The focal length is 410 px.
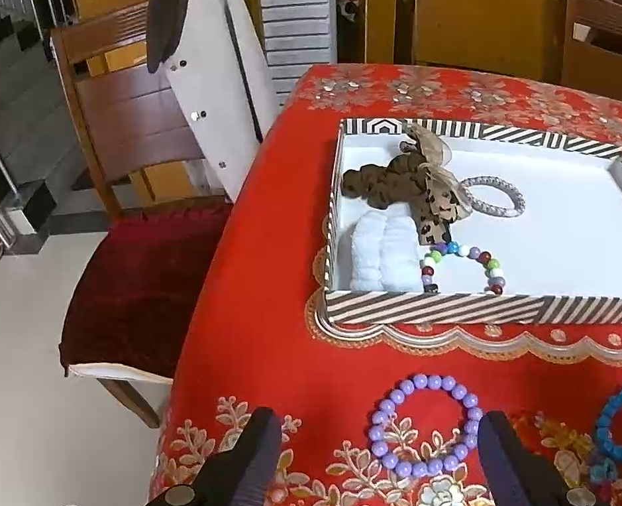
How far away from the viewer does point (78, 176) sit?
204.0 cm

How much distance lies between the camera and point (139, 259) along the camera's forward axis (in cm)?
82.1

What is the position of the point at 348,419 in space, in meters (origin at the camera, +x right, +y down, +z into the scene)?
(0.021, 0.100, 0.232)

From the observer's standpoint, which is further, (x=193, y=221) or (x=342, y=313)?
(x=193, y=221)

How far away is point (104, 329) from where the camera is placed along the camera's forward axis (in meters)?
0.704

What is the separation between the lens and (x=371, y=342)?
0.268 metres

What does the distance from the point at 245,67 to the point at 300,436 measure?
0.760 meters

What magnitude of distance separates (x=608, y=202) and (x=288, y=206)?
1.084 feet

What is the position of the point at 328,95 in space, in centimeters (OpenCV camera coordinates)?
(1.7, -21.9, 53.7)

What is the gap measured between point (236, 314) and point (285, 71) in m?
1.002

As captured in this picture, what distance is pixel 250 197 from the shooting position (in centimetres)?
39.3

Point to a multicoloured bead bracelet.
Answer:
(463,269)

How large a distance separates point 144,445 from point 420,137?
103.1 centimetres

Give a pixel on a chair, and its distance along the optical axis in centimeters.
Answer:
[137, 161], 88.5 centimeters

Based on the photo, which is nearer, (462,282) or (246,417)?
(246,417)

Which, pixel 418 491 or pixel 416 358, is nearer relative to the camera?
pixel 418 491

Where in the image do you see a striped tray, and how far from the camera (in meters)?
(516,309), 0.246 meters

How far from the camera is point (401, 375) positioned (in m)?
0.248

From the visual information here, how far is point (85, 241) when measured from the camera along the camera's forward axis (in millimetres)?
1618

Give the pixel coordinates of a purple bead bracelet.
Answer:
(428, 382)

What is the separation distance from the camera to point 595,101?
0.536m
